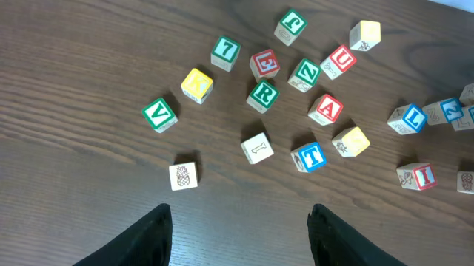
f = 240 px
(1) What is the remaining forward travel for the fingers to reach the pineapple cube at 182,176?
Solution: 16.3 cm.
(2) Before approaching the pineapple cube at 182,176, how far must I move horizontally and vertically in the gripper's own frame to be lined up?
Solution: Left by 6.6 cm / down by 9.9 cm.
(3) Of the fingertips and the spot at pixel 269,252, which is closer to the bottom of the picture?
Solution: The spot at pixel 269,252.
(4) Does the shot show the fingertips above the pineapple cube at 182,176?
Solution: No.
